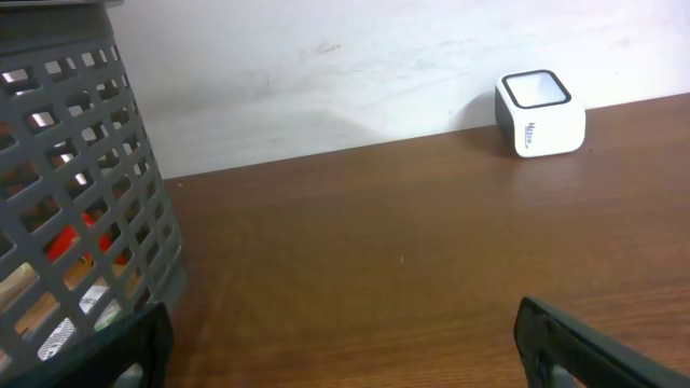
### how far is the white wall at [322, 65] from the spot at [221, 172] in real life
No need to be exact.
My estimate is 27 centimetres.

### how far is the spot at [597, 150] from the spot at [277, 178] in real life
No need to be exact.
My estimate is 47 centimetres.

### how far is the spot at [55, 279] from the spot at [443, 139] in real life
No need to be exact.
My estimate is 53 centimetres.

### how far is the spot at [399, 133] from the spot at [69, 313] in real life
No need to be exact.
My estimate is 52 centimetres.

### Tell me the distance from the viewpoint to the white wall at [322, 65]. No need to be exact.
Maybe 57 centimetres.

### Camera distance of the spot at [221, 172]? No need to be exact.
It's roughly 64 centimetres from the lens.

